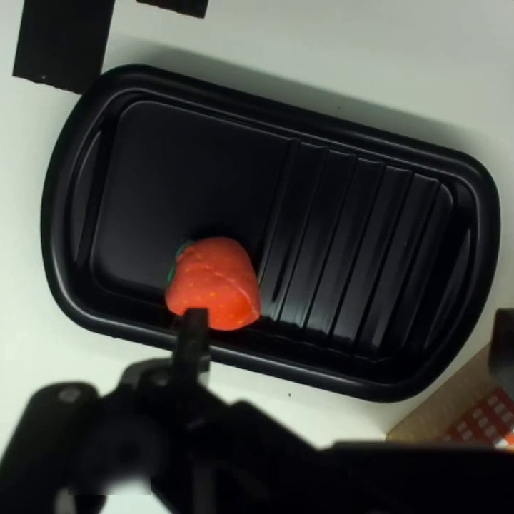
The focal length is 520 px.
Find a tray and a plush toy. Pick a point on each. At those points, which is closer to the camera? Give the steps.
Tray: at (188, 164), depth ≈ 31.3 cm
Plush toy: at (216, 281), depth ≈ 27.9 cm
Compare the depths: 27.9 < 31.3
Answer: plush toy
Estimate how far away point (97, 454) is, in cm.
10.6
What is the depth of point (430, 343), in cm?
32.0
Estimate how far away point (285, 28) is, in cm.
29.8
